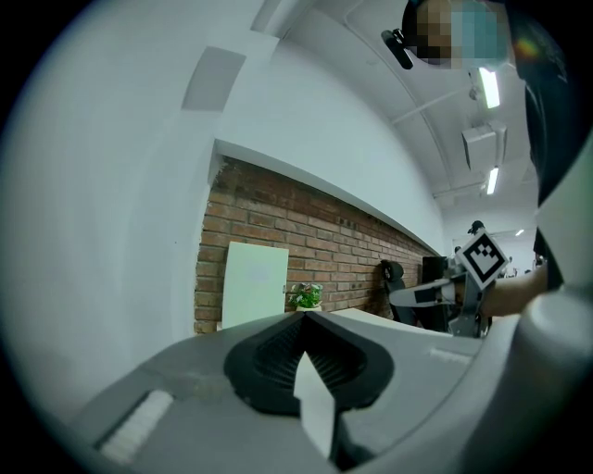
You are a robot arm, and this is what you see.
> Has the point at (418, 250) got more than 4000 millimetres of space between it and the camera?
no
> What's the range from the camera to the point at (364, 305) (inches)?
It's roughly 36.4 inches from the lens.
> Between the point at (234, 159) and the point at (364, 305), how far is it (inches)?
The distance is about 47.7 inches.
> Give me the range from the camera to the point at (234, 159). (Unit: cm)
Its depth is about 55.0 centimetres.
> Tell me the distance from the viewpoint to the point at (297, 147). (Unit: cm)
55.2 centimetres, roughly.
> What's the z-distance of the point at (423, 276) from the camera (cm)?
The point at (423, 276) sits about 153.4 centimetres away.
